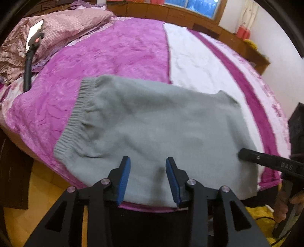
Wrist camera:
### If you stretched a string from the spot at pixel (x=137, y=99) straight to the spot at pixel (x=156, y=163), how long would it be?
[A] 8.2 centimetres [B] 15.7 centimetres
A

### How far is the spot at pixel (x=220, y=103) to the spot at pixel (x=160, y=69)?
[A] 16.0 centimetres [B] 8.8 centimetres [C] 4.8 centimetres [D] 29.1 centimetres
A

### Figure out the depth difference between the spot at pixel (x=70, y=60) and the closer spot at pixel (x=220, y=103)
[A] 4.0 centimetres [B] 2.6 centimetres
A

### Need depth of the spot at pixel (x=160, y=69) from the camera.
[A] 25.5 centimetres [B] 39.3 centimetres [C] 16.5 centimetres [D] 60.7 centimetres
A

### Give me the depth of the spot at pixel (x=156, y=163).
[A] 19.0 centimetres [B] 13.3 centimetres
B

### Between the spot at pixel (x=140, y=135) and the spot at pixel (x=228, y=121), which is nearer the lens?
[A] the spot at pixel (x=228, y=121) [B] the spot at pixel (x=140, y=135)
B

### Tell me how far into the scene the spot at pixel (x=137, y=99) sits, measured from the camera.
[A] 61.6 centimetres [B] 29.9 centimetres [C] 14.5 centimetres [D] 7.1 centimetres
C

